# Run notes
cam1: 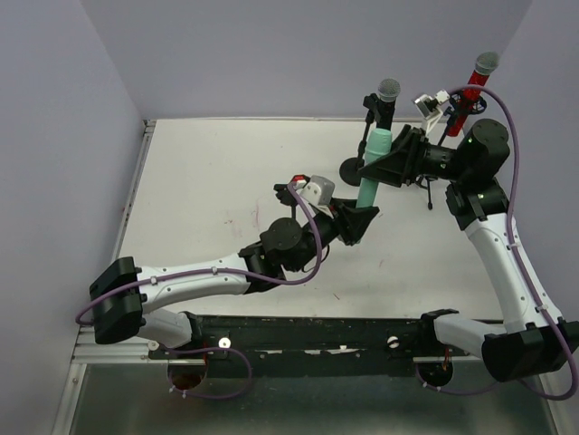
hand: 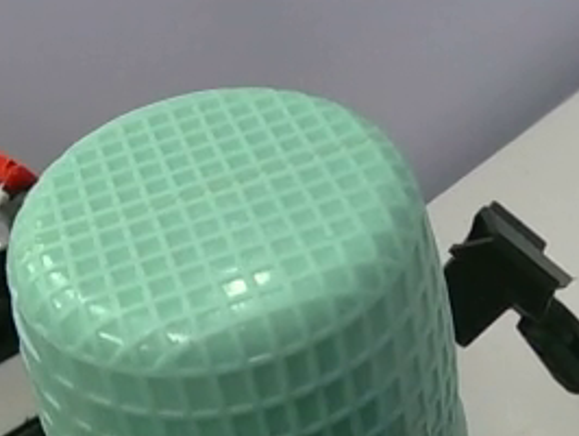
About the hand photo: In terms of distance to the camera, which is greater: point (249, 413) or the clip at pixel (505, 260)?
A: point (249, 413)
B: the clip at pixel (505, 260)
B: the clip at pixel (505, 260)
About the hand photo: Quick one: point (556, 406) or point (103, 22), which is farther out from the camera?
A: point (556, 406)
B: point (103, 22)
B: point (103, 22)
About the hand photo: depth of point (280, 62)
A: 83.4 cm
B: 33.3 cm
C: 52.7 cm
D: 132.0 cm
A: 83.4 cm
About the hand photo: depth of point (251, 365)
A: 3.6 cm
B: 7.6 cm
B: 7.6 cm
